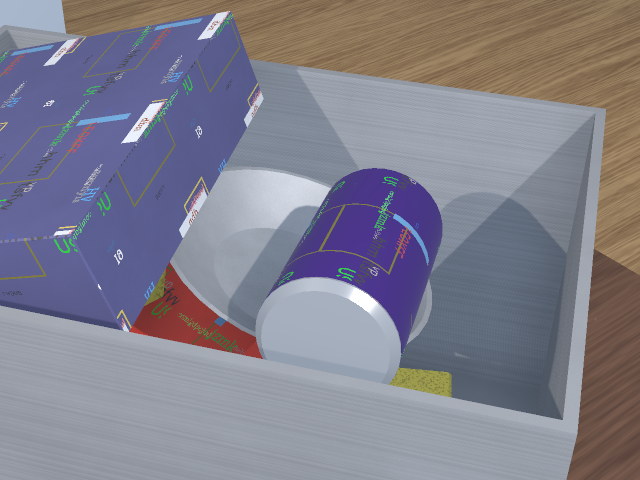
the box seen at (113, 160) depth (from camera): 45.3 centimeters
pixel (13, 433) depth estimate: 45.5 centimeters
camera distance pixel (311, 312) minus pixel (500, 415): 5.7 centimeters
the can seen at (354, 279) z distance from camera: 42.6 centimeters
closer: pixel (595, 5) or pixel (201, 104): pixel (201, 104)
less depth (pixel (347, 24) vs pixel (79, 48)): pixel (79, 48)
